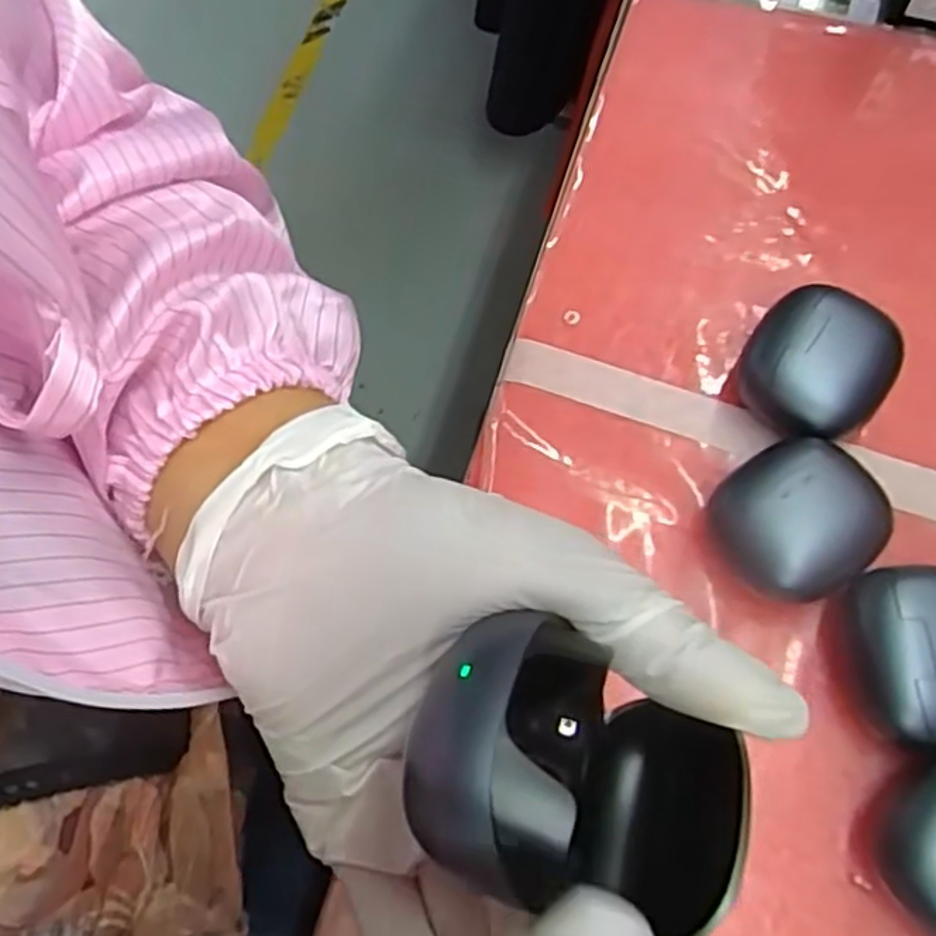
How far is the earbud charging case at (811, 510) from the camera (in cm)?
28.7
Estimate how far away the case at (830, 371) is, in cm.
31.2
